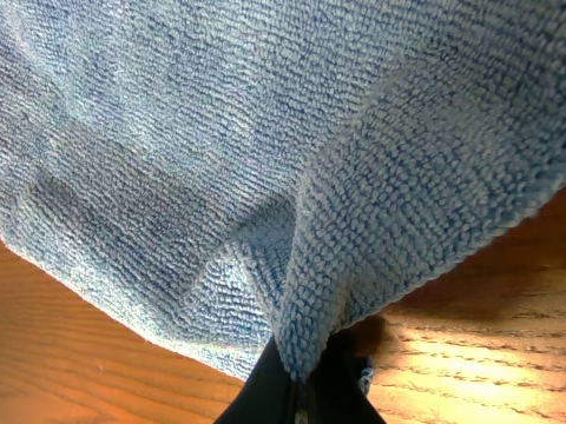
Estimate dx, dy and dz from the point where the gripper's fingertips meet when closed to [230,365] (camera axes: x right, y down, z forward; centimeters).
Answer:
(-2.1, 1.6, 3.1)

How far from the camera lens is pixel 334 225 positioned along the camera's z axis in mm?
86

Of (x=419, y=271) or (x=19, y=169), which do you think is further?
(x=19, y=169)

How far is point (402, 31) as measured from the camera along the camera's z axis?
79 mm

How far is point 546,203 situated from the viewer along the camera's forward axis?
7.2 cm

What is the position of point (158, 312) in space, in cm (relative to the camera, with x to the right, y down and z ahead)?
(-4.1, 3.4, 12.9)

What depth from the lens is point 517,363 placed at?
8.4cm

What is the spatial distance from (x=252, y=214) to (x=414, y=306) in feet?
0.162

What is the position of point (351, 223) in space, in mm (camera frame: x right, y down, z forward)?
(16, 3, 85)

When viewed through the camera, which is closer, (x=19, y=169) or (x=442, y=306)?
(x=442, y=306)

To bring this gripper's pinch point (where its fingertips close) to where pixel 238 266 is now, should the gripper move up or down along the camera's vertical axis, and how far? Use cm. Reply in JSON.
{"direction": "up", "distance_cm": 1.9}

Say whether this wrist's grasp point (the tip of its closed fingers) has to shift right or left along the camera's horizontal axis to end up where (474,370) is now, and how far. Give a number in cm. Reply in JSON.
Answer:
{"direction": "right", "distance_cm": 4.2}

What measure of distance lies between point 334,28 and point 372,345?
8.1 cm

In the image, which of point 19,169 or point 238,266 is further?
point 19,169

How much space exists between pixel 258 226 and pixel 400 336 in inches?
1.86

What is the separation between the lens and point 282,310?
3.35 inches

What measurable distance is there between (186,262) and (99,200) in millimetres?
42

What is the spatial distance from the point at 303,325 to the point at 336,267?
1.5cm

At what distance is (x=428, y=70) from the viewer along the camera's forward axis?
0.077m

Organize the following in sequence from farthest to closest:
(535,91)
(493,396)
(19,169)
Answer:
(19,169), (493,396), (535,91)

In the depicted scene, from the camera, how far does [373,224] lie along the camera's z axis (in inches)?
3.30

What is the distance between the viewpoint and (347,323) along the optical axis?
90 millimetres

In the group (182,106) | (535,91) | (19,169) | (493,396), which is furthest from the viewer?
(19,169)

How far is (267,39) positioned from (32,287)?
18.6 cm

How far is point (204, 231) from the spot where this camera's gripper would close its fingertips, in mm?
47

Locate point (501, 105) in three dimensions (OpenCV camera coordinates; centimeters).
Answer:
(4.2, -2.0, 7.0)

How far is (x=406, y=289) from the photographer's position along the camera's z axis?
8.5 centimetres
